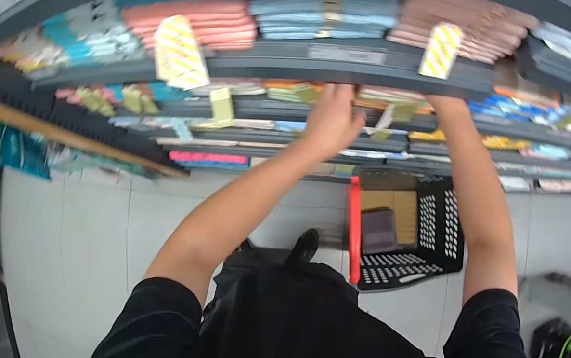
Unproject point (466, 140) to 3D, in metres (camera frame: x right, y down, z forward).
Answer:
(0.266, -0.056, 0.376)

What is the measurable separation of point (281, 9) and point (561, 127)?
736 millimetres

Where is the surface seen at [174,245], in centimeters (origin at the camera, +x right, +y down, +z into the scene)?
(-13.0, 7.6, 31.9)

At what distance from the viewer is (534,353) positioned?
1456 millimetres

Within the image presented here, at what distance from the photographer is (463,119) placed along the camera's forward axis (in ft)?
1.249

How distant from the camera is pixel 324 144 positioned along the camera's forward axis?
1.367 ft

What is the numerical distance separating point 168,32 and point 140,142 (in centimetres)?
82.0

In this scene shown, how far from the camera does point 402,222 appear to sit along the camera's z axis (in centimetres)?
144.9

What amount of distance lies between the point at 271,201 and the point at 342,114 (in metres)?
0.163

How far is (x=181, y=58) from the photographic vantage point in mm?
350

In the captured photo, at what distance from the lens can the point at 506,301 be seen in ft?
0.827

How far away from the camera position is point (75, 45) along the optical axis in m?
0.365

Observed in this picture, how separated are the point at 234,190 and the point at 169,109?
36.4 cm

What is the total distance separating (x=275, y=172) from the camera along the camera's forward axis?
1.317 ft

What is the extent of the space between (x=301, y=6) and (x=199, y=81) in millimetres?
168

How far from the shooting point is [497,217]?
12.72 inches

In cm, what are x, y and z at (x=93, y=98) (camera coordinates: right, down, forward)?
(-45.7, -18.2, 57.0)

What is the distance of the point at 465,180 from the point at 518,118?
303mm
